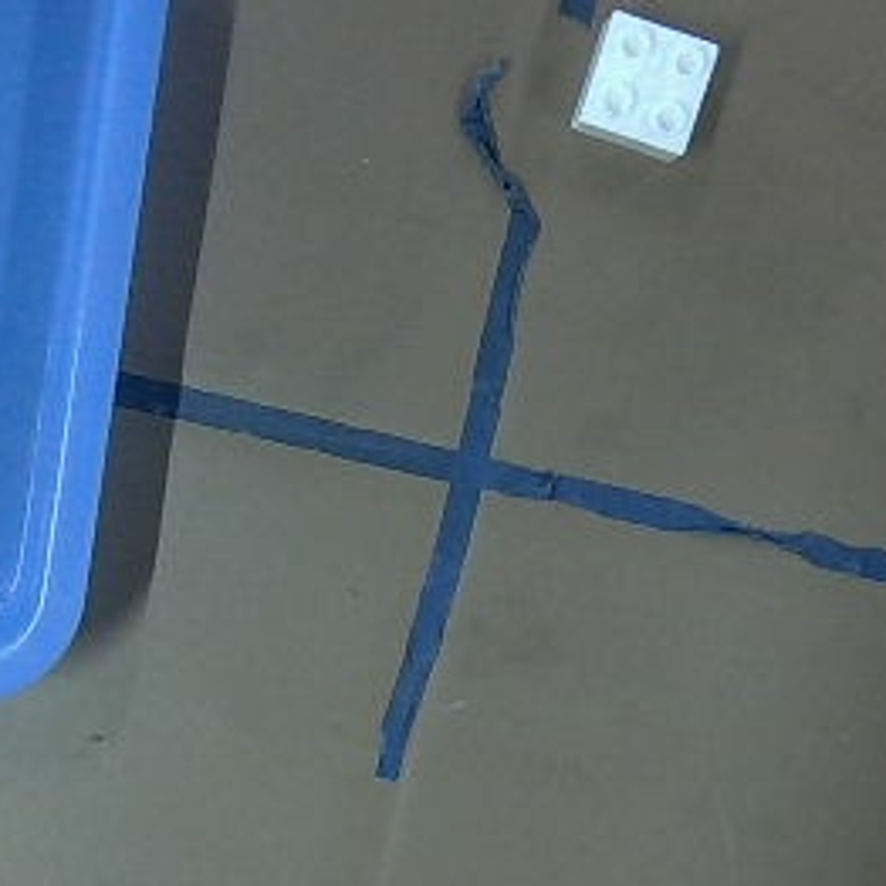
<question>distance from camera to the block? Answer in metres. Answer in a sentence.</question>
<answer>The block appears at a camera distance of 0.442 m.</answer>
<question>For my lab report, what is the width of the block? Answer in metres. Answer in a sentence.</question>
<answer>In reality, the block is 0.033 m wide.</answer>
